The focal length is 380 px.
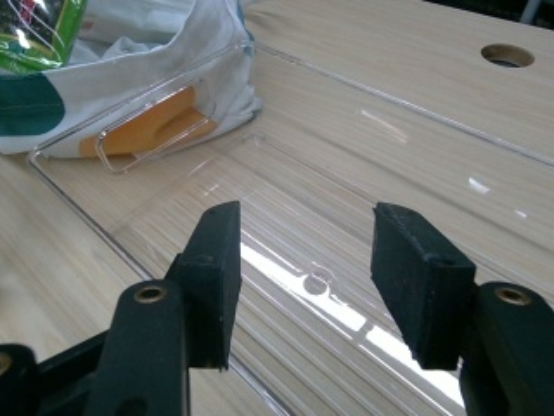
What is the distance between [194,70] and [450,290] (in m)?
0.223

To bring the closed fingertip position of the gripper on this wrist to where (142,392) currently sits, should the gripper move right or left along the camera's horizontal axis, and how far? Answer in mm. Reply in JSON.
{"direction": "left", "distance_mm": 26}

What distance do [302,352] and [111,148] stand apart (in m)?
0.197

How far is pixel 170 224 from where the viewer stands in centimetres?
25.2

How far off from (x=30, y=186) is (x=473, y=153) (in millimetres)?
337

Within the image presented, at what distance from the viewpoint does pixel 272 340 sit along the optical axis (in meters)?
0.197

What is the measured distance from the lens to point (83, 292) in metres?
0.220

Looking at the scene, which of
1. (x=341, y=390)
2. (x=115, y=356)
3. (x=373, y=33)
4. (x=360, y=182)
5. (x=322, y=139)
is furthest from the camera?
(x=373, y=33)

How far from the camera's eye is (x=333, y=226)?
0.245 metres

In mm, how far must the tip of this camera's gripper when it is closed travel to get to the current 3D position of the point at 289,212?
142

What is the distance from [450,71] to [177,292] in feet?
1.237

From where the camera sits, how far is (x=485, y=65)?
0.370 metres

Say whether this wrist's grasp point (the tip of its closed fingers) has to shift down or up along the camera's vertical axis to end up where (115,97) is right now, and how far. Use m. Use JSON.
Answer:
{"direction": "up", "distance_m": 0.076}

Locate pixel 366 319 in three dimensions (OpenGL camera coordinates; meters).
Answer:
(0.048, -0.060, -0.202)

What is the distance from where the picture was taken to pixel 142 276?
226mm

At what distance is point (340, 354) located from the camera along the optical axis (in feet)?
0.627

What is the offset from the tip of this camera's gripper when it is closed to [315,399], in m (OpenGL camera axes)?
(0.010, -0.084, -0.065)

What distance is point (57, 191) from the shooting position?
27.6 cm

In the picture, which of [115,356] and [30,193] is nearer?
[115,356]

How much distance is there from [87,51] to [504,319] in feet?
1.393

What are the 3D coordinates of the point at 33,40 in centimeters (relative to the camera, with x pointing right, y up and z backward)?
(-18.3, 12.6, -27.9)

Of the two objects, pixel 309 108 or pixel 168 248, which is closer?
pixel 168 248

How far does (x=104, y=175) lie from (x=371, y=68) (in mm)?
266

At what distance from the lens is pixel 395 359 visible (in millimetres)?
188

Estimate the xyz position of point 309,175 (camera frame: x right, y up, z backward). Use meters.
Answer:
(0.023, 0.024, -0.277)

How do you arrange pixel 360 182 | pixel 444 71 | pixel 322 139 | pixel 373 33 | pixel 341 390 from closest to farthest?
pixel 341 390
pixel 360 182
pixel 322 139
pixel 444 71
pixel 373 33

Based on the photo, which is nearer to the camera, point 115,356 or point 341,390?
point 115,356
